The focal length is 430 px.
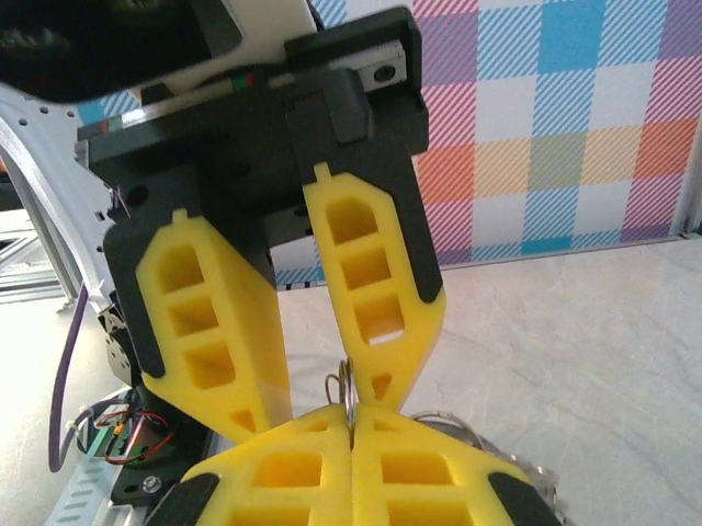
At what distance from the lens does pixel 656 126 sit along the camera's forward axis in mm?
658

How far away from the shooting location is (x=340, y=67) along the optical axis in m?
0.105

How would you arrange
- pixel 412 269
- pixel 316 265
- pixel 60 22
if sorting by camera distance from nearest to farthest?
pixel 60 22
pixel 412 269
pixel 316 265

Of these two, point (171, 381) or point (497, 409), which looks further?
point (497, 409)

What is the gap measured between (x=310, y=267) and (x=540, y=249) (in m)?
0.395

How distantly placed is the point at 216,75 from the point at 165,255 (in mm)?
50

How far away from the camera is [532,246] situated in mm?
735

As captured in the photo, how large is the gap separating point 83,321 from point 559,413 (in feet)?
2.017

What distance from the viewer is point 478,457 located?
67mm

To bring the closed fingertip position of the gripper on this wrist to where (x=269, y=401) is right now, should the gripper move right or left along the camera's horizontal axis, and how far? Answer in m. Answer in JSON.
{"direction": "left", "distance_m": 0.020}

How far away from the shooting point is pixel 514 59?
1.965 feet

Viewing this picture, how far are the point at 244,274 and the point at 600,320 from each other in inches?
19.59

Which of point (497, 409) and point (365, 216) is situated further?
point (497, 409)

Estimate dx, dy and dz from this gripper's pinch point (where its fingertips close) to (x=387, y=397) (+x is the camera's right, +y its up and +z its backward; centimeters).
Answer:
(0.8, 0.5, -0.6)

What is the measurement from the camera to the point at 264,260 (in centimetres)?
15.0

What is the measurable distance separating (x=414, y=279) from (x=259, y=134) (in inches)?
2.14

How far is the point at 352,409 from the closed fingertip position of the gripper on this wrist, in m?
0.011

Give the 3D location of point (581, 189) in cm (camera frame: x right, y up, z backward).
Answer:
(38.3, 12.3, -69.5)

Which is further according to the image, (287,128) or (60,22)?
(287,128)

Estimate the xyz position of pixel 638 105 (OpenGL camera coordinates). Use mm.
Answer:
(440, 239, -641)

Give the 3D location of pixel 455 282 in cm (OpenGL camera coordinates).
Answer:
(15.5, -2.5, -60.7)

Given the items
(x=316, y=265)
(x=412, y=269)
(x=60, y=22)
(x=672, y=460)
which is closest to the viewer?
(x=60, y=22)

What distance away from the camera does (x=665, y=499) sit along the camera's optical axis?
1.007 ft

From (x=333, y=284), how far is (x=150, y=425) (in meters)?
0.382

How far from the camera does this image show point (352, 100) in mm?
101

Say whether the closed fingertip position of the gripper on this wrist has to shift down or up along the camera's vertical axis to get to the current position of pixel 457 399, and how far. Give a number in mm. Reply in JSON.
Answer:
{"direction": "down", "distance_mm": 94}

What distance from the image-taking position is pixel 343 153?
0.100 m
